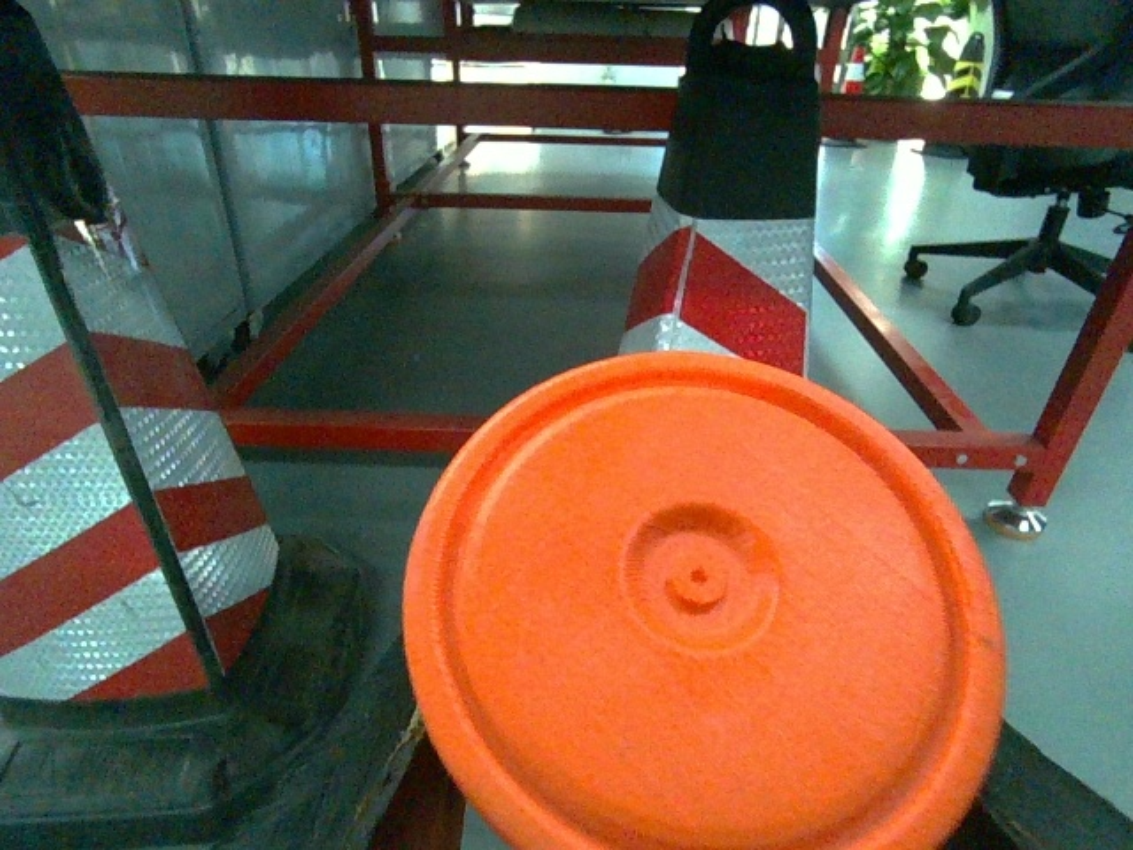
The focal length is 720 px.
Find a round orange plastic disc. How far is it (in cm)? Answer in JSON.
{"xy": [701, 620], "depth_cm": 6.2}
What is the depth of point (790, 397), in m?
0.065
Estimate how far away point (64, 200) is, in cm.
48.3
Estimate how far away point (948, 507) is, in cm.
6.4
